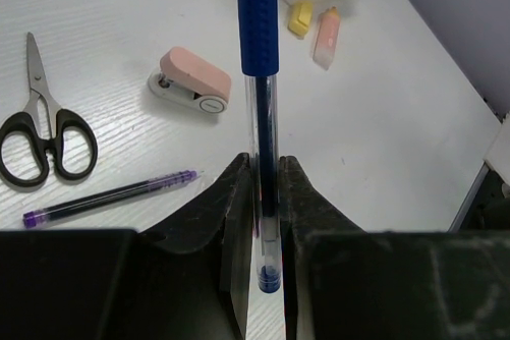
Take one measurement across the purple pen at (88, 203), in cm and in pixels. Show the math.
True size ≈ 11.5 cm
Endpoints: (24, 222), (197, 174)
Size in the image = sqrt((197 - 24)^2 + (222 - 174)^2) = 180 px
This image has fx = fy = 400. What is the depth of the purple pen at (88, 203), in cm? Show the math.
Depth = focal length * true size / size in the image = 400 * 11.5 / 180 = 25.6 cm
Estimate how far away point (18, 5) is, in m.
0.291
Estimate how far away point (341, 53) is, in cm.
49.1
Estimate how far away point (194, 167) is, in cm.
31.2
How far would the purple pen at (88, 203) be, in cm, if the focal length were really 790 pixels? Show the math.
Depth = focal length * true size / size in the image = 790 * 11.5 / 180 = 50.5 cm
